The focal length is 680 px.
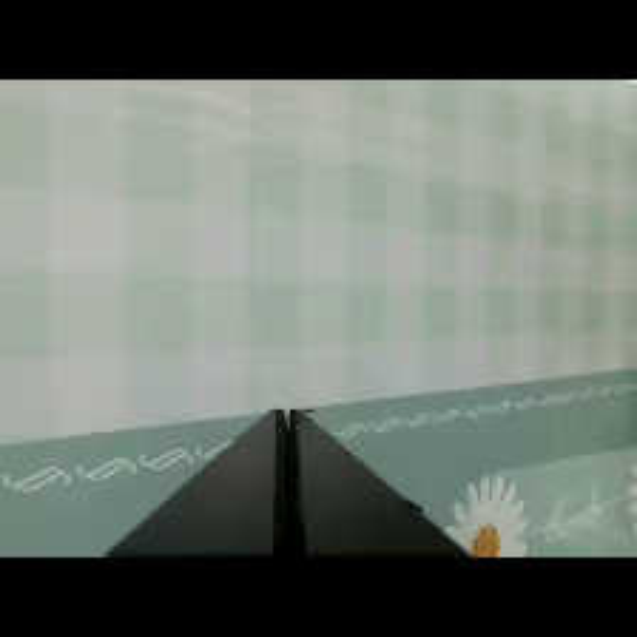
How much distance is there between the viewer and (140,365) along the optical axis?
1.172 ft

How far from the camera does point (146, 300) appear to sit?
0.358 m

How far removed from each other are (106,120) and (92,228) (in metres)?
0.055

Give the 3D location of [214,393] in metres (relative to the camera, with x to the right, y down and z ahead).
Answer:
(-0.046, 0.036, 0.387)

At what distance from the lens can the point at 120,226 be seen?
347mm

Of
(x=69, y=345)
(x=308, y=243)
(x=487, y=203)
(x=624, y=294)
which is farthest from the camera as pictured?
(x=624, y=294)

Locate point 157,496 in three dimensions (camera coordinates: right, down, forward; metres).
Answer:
(-0.074, 0.089, 0.366)

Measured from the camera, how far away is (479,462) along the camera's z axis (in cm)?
54.6

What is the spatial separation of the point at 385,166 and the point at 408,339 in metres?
0.122

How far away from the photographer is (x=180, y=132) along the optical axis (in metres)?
0.366

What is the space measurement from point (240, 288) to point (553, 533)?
403 millimetres

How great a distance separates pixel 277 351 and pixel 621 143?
461 mm

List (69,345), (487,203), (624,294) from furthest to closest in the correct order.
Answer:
(624,294) > (487,203) > (69,345)

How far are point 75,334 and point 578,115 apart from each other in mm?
501

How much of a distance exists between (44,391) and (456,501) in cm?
33.3

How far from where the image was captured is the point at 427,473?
0.507m

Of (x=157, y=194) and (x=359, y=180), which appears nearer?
(x=157, y=194)

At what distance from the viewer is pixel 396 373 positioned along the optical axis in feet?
1.579

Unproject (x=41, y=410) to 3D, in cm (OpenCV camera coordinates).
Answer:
(-12.2, 3.9, 32.5)

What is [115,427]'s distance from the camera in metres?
0.349

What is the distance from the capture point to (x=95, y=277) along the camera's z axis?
1.115ft

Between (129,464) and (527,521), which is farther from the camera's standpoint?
(527,521)
